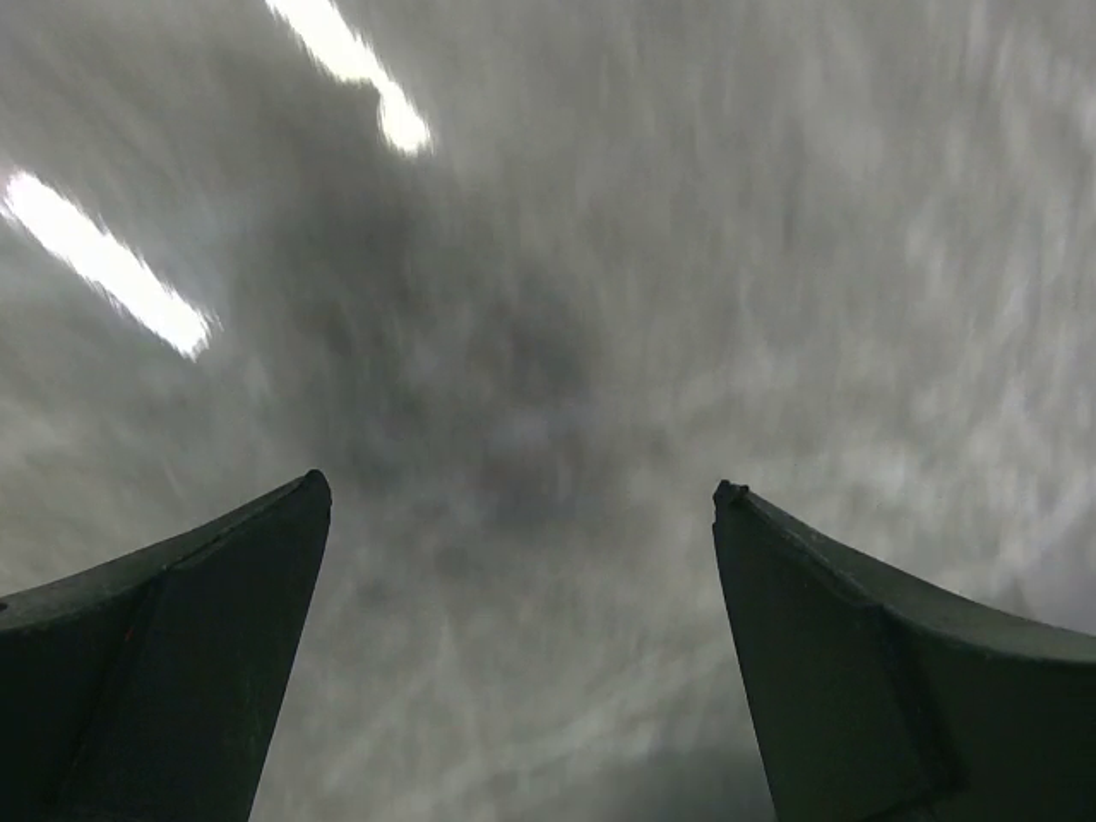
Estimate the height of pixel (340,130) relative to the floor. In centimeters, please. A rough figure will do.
0
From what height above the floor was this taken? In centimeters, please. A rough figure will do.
19
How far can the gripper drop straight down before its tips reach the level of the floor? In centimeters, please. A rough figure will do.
7
